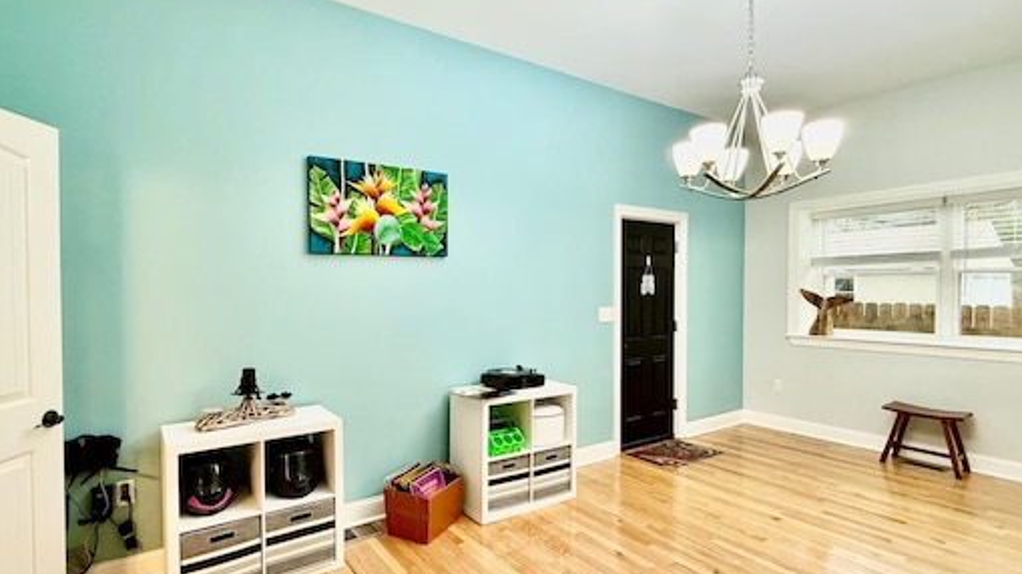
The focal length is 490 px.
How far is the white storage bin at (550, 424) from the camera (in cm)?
307.4
